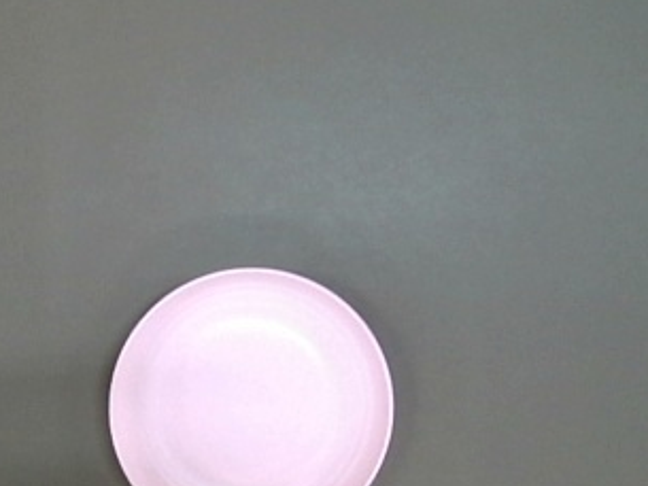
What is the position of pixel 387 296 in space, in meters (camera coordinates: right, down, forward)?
(0.044, 0.039, 0.597)

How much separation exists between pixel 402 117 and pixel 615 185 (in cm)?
15.9

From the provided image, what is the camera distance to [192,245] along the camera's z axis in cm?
57.8

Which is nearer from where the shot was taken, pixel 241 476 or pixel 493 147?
pixel 241 476

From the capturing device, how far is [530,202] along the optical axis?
0.613 meters

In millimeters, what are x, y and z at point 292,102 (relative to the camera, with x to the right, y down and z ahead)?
(-24, -97, 590)

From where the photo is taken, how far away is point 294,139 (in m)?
0.590

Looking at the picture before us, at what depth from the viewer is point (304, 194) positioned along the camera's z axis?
0.590m

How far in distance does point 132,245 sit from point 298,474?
0.201 metres

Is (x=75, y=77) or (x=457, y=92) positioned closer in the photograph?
(x=75, y=77)

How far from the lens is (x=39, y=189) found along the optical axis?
1.850 feet

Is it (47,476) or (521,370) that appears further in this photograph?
(521,370)

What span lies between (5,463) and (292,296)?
239 millimetres

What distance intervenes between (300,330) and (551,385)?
187 millimetres

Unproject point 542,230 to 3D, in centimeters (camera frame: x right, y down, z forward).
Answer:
(15.2, -0.7, 61.4)

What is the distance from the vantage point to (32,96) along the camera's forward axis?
56.5 centimetres

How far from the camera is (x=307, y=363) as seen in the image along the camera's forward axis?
22.75 inches

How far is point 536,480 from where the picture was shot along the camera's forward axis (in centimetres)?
61.0

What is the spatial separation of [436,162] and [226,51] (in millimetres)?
166

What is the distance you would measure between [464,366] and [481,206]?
0.114 m

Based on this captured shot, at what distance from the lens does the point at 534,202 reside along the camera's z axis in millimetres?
614
